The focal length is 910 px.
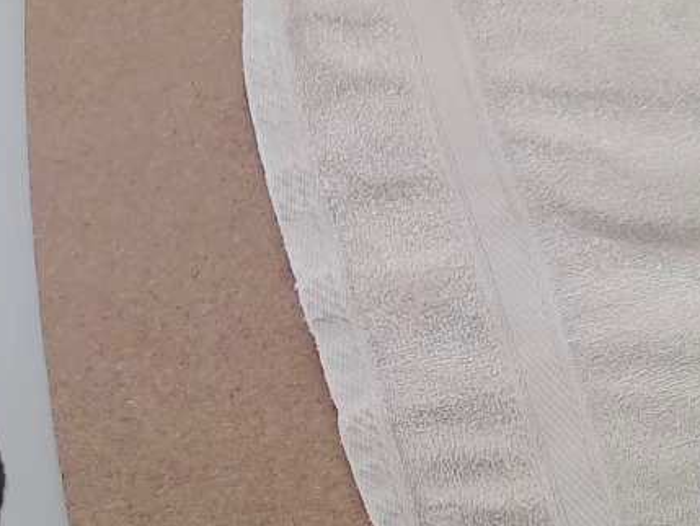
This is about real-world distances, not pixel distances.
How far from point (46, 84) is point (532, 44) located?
197 mm

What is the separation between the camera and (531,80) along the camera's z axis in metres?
0.35

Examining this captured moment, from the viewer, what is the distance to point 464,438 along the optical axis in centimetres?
30.4

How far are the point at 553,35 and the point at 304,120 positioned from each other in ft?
0.37

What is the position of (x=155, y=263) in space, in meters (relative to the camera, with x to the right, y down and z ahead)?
(-0.069, 0.000, 0.313)

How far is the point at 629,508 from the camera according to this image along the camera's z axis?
0.985 ft

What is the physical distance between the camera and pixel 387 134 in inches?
13.24

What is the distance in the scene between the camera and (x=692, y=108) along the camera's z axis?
1.156 feet

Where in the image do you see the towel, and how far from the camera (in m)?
[451, 258], 0.323 m

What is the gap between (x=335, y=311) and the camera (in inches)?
12.25

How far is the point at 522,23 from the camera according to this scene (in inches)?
14.02

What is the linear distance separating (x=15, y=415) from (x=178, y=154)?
11.4 centimetres

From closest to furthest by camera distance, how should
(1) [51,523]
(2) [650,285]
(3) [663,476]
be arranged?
1. (1) [51,523]
2. (3) [663,476]
3. (2) [650,285]

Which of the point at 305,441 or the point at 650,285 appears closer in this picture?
the point at 305,441

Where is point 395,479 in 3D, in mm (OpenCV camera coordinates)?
(15, 73, 296)

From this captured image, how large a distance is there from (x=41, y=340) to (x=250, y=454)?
0.08m

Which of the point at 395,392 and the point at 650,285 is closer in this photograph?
the point at 395,392

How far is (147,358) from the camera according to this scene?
303 millimetres
